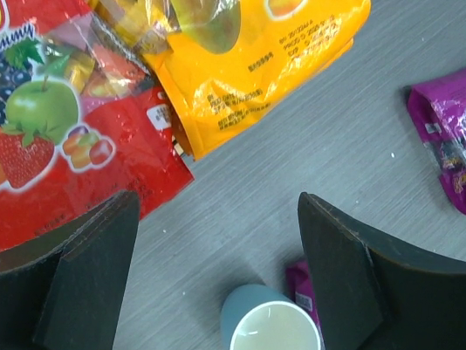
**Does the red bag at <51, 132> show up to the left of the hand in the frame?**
Yep.

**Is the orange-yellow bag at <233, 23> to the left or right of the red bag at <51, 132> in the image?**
Right.

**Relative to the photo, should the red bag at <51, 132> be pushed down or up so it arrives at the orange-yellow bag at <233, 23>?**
Up.

